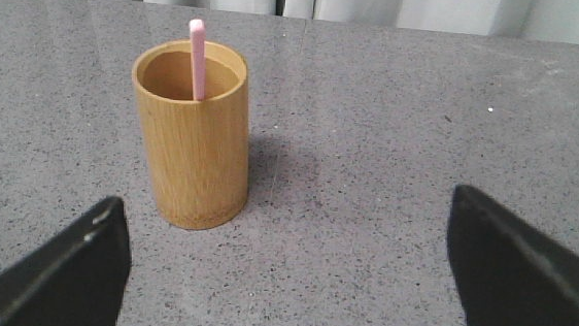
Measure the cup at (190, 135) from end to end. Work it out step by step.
Actual size ~ 14.5 cm
Edge pixels: (190, 42), (190, 228)
Size in the image = 228 - 42 = 186 px
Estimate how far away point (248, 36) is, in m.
0.653
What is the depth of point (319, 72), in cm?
59.5
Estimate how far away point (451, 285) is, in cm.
37.8
